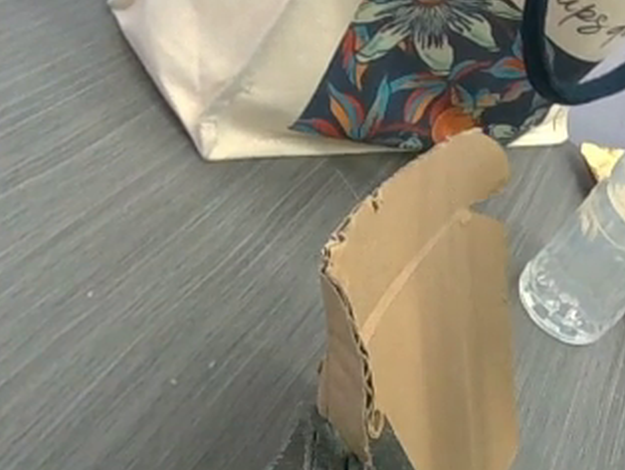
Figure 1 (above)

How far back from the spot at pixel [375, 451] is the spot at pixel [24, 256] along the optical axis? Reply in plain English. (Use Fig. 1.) The spot at pixel [24, 256] is farther by 10.0 inches.
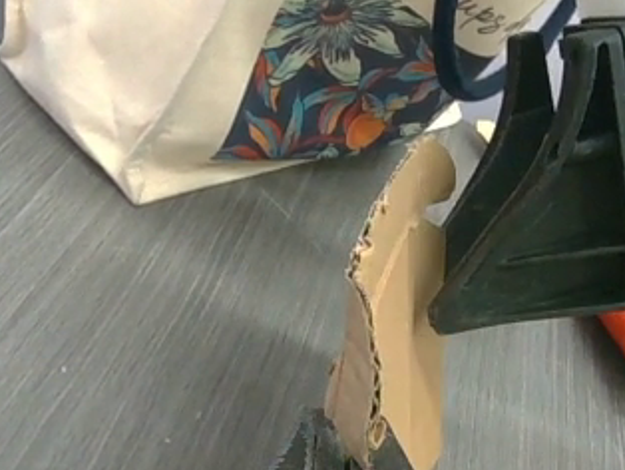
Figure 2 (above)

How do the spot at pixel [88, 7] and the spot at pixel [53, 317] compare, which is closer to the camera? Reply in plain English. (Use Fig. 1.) The spot at pixel [53, 317] sits closer.
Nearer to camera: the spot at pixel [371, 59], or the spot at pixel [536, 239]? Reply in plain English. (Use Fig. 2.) That's the spot at pixel [536, 239].
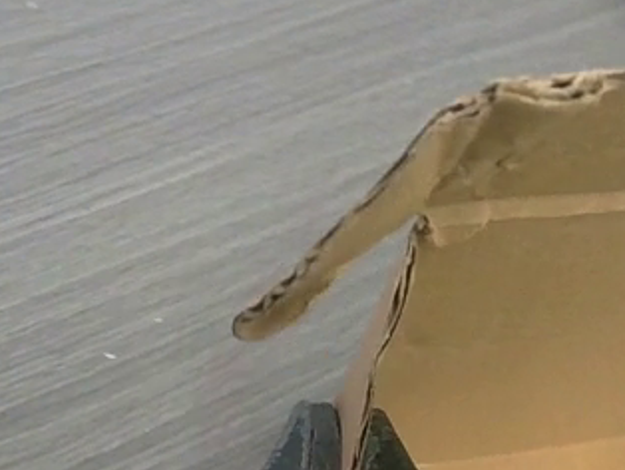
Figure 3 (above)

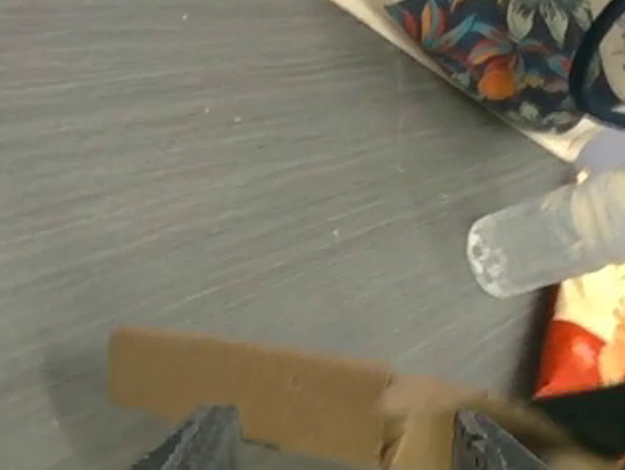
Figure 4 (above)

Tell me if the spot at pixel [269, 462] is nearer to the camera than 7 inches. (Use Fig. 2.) No.
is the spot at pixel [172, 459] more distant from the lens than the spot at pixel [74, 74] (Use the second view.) No.
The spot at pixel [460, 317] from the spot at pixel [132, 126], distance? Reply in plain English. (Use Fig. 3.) Roughly 7.2 inches in a straight line.
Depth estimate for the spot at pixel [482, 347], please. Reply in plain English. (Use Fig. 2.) The depth is 18.7 inches.
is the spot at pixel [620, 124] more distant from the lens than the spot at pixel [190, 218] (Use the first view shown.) Yes.
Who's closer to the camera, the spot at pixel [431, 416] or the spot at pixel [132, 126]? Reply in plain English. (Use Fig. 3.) The spot at pixel [431, 416] is in front.
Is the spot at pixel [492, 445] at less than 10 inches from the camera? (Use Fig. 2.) No.
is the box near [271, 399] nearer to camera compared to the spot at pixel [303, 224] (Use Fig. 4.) Yes.
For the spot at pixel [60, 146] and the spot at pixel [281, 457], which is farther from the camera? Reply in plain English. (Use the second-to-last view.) The spot at pixel [60, 146] is further.
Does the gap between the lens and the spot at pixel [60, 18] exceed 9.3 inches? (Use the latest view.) Yes.
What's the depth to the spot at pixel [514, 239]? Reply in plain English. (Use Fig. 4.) Roughly 22.3 inches.
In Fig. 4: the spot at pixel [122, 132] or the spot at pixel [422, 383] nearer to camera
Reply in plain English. The spot at pixel [422, 383] sits closer.
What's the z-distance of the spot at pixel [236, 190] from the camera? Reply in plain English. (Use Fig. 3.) Approximately 11.3 inches.
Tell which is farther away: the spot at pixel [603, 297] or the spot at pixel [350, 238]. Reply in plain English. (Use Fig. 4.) The spot at pixel [603, 297] is the more distant one.
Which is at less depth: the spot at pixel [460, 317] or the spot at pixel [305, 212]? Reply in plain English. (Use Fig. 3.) Closer: the spot at pixel [460, 317]
